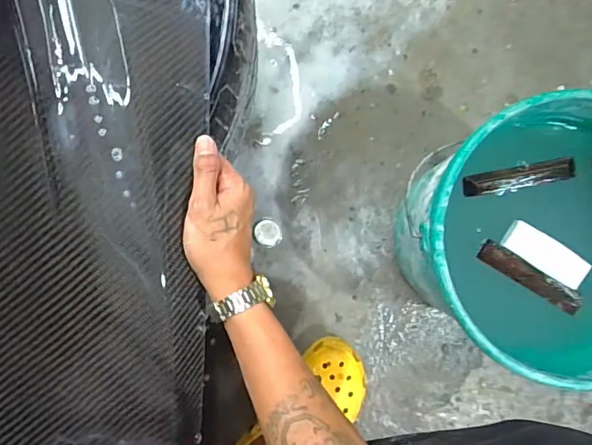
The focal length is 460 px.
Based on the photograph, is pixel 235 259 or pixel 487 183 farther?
pixel 487 183

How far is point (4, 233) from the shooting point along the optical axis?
37.3cm

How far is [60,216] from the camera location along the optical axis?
1.237ft

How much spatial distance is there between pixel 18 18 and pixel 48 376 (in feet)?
0.954

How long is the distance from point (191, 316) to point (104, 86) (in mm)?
208

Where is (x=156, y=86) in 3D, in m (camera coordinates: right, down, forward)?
(-0.120, -0.117, 0.397)

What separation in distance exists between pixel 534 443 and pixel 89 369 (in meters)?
0.345

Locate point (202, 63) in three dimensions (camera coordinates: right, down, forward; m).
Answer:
(-0.085, -0.143, 0.417)

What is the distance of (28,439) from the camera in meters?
0.386

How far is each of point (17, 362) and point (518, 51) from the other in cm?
74.8

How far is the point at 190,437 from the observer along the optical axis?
41.9 cm

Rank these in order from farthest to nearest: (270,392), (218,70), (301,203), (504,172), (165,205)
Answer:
(301,203) > (504,172) > (218,70) > (165,205) > (270,392)

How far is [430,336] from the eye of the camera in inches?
26.98

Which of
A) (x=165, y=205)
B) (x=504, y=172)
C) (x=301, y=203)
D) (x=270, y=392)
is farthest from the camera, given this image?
(x=301, y=203)

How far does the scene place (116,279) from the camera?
0.387 m

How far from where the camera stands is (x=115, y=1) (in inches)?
14.97

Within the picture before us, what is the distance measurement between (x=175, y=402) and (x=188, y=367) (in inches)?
1.20

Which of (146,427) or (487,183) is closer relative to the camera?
(146,427)

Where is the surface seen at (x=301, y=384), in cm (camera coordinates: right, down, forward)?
(0.4, 12.4, 35.8)

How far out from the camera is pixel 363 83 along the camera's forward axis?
0.688 metres

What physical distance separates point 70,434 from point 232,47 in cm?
37.5

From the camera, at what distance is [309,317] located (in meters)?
0.679

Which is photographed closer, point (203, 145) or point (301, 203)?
point (203, 145)
